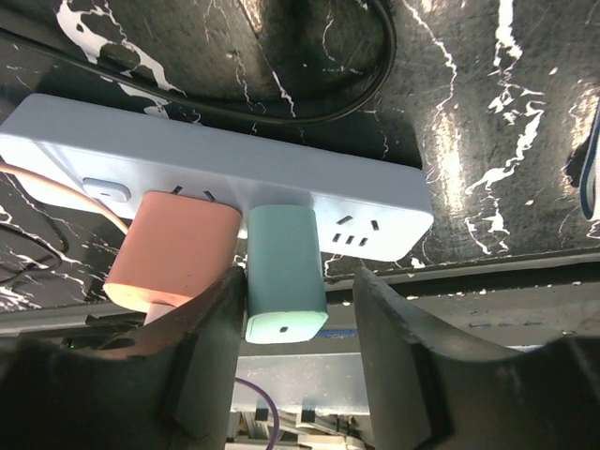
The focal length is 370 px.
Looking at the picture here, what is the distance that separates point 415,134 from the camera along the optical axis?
0.151 meters

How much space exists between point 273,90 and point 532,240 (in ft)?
0.549

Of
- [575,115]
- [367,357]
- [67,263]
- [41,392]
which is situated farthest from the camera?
[67,263]

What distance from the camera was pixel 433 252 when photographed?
224 mm

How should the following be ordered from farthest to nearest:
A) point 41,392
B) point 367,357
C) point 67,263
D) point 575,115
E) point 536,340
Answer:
point 536,340, point 67,263, point 575,115, point 367,357, point 41,392

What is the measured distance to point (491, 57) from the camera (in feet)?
0.399

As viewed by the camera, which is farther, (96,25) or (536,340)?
(536,340)

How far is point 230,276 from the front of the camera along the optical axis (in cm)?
13.3

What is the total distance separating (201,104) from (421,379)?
0.126 m

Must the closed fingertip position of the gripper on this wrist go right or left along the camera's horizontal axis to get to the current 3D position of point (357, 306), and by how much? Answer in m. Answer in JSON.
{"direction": "right", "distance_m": 0.021}

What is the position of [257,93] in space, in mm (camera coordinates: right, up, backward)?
(-18, 52, -140)

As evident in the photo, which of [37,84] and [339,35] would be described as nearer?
[339,35]

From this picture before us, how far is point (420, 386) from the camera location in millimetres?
61

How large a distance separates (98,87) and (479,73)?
0.142 m

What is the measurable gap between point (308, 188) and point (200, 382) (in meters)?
0.083

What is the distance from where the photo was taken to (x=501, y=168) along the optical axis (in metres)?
0.162

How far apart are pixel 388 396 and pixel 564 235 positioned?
0.172 m

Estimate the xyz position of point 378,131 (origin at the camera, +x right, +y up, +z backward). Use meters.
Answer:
(0.031, 0.040, -0.151)

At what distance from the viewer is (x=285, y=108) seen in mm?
145

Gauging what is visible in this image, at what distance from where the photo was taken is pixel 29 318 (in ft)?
1.303

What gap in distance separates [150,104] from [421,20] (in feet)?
0.347

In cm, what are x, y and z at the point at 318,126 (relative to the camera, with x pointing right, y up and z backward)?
(0.6, 4.2, -15.1)

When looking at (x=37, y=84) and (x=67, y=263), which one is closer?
(x=37, y=84)

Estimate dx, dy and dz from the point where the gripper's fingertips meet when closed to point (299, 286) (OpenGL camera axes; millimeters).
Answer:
(0, -1, 19)

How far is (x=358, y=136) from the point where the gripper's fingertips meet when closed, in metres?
0.063

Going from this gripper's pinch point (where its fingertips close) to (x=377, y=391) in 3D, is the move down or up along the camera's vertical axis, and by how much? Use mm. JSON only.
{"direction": "down", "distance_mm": 25}

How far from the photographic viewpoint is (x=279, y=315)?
0.413 feet
